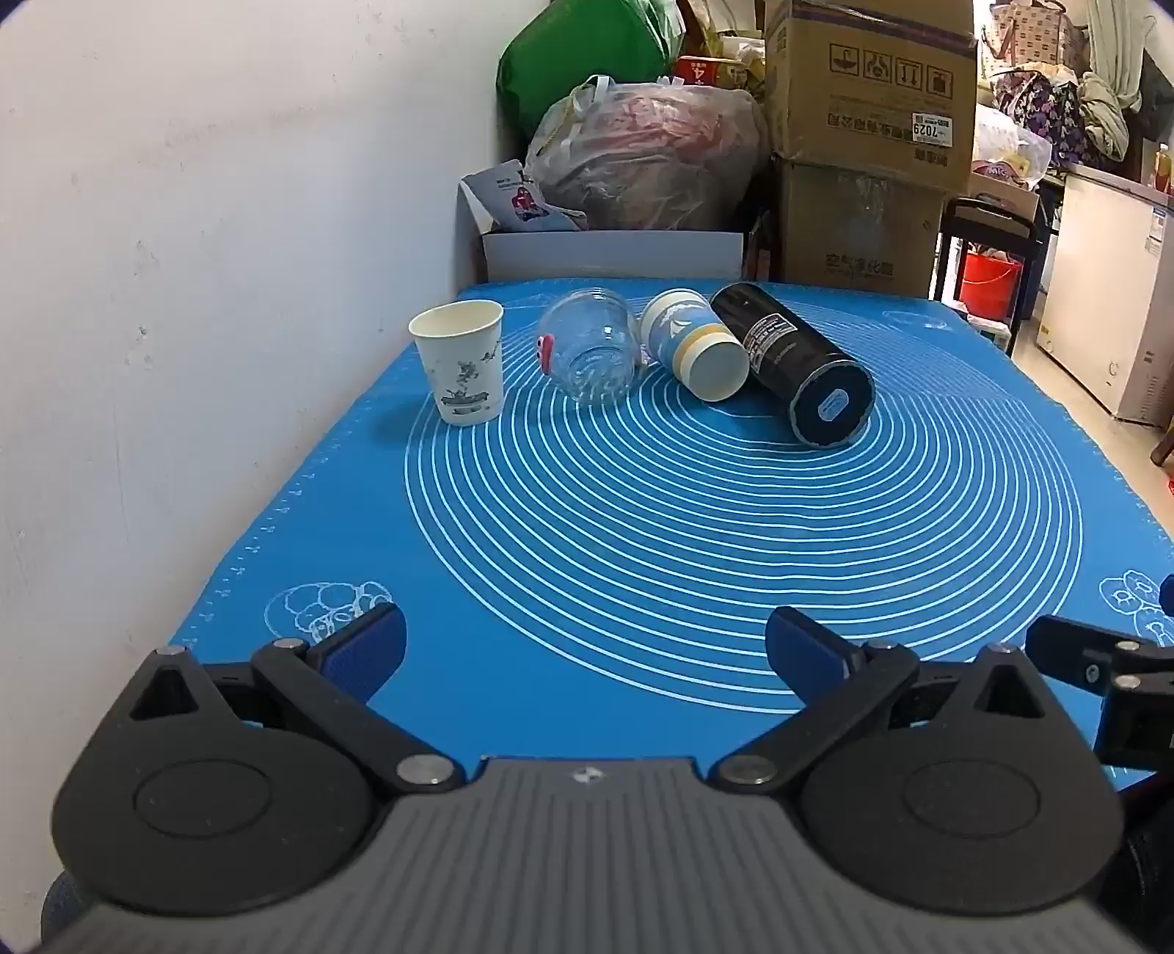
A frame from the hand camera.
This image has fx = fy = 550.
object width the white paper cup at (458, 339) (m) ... 0.06
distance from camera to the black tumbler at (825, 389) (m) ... 0.34
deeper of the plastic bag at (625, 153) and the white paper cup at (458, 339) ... plastic bag
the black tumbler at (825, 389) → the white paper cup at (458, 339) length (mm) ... 248
